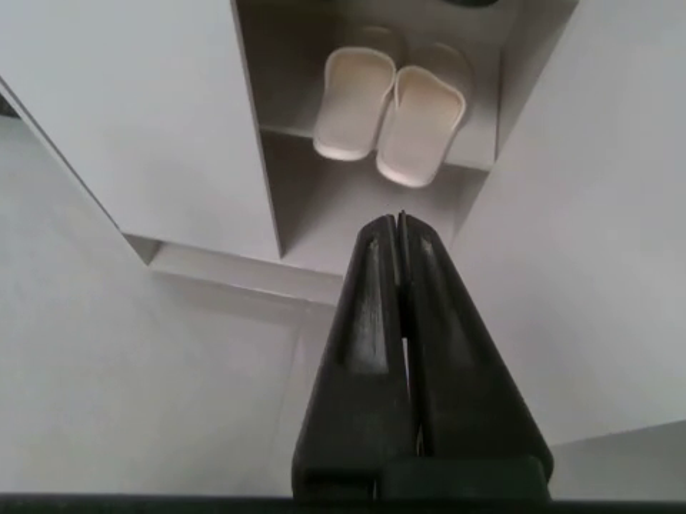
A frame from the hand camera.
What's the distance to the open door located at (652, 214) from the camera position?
11.1 inches

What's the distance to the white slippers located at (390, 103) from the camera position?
23.2 inches

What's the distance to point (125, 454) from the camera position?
31.0 inches

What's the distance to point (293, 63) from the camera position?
24.5 inches

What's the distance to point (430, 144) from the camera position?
21.9 inches

